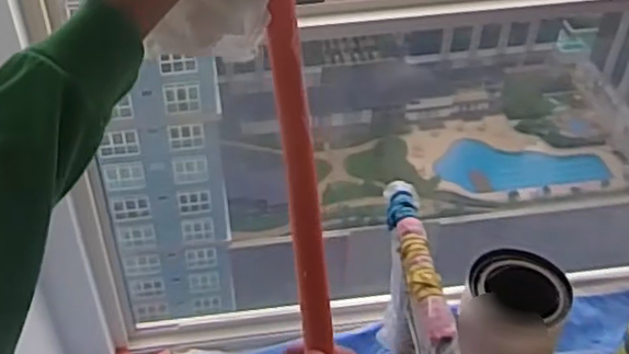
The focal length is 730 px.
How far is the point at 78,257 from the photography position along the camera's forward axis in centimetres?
153.8

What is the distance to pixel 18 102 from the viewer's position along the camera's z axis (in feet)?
1.193

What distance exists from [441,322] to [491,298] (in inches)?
22.29

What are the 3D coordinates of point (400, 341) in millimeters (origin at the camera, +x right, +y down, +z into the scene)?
(168, 331, 1507)

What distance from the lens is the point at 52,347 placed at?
64.59 inches

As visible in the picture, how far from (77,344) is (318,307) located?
1378 millimetres

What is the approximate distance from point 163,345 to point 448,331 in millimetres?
1123

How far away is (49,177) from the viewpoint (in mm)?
368

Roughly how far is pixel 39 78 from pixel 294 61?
154 mm

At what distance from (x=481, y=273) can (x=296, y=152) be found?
113.6 cm

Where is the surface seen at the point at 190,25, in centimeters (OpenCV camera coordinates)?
(-8.0, -9.6, 45.9)

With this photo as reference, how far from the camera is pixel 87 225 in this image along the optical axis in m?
1.522

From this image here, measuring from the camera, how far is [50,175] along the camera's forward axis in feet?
1.209

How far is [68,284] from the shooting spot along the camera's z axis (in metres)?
1.560

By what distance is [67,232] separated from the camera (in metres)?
1.472

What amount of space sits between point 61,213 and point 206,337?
26.08 inches

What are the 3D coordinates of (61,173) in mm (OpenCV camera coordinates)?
(-136, -2, 381)

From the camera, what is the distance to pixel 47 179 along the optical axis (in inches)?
14.48
